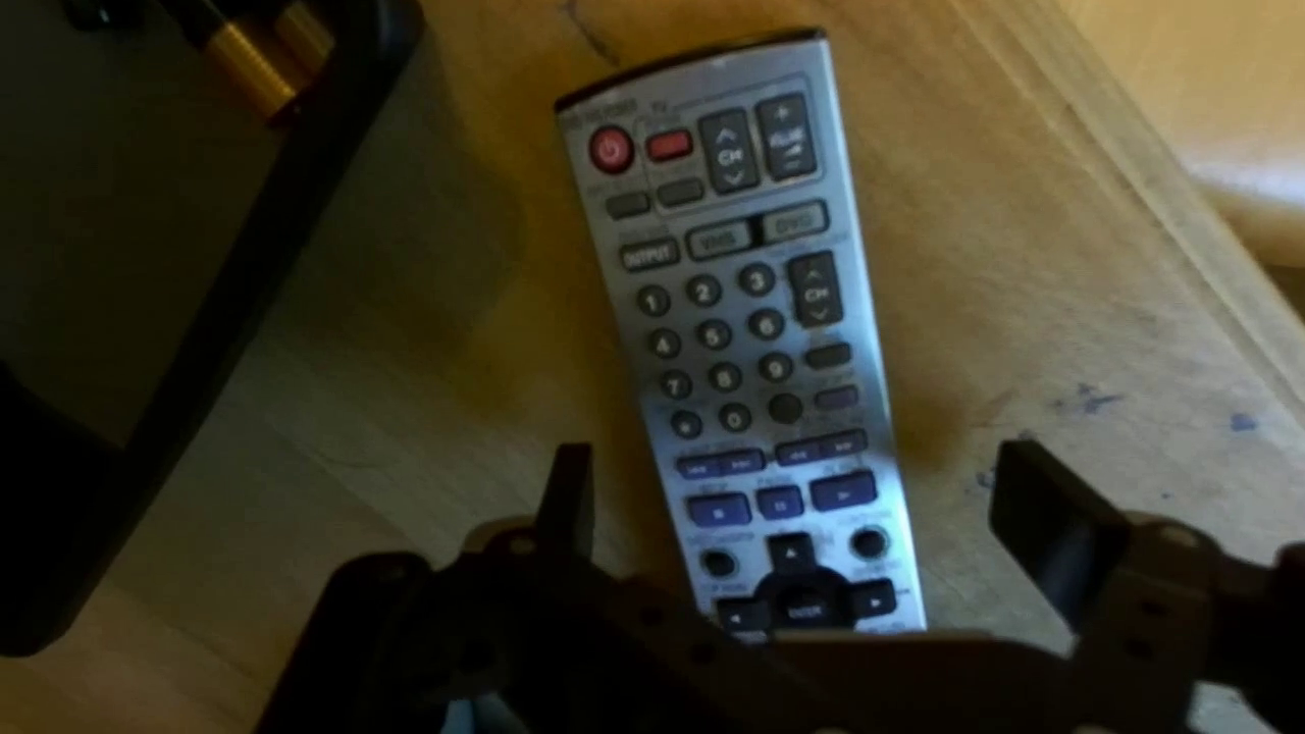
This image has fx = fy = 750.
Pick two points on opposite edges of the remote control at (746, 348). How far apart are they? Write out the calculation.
Physical size ≈ 4.8 cm
Opposite edges: (633, 368), (875, 326)
Apparent size = √((875 - 633)² + (368 - 326)²) = 246 px
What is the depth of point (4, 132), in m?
0.159
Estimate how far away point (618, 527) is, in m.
0.191
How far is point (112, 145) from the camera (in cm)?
15.8
